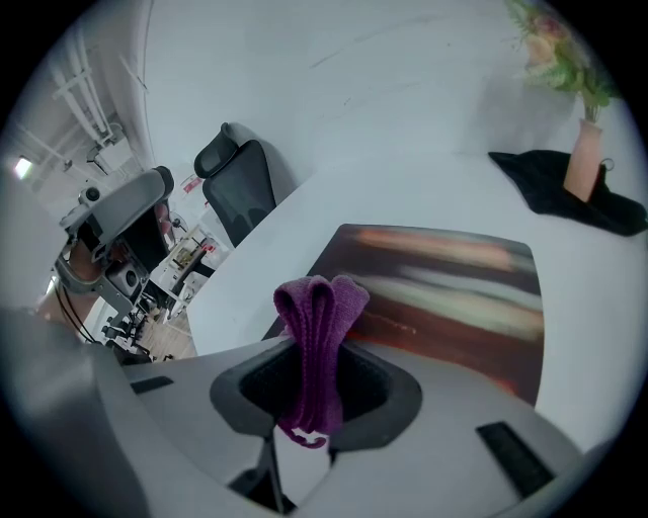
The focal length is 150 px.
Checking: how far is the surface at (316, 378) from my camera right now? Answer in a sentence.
The surface at (316, 378) lies at roughly 86 millimeters from the camera.
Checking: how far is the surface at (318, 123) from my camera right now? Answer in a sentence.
The surface at (318, 123) lies at roughly 379 millimeters from the camera.
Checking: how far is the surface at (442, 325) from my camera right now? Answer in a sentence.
The surface at (442, 325) lies at roughly 94 millimeters from the camera.
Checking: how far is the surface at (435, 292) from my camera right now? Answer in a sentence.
The surface at (435, 292) lies at roughly 112 millimeters from the camera.
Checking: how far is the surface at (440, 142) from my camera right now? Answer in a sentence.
The surface at (440, 142) lies at roughly 259 millimeters from the camera.
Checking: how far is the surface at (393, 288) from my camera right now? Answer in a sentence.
The surface at (393, 288) lies at roughly 133 millimeters from the camera.
